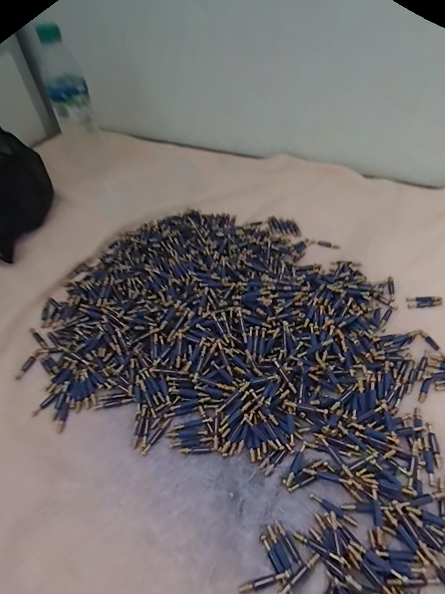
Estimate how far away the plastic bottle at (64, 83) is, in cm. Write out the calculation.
Edges: (44, 22), (89, 131)
Real span ≈ 19.0 cm
Span in the image = √((89 − 44)² + (131 − 22)²) = 118 px
Focal length ≈ 340 px
Depth = focal length × real span / span in the image = 340 × 19.0 / 118 = 54.7 cm
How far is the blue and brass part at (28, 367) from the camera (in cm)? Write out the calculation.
Edges: (38, 351), (15, 379)
Real span ≈ 4.0 cm
Span in the image = √((38 − 15)² + (379 − 351)²) = 36 px
Depth = focal length × real span / span in the image = 340 × 4.0 / 36 = 37.8 cm
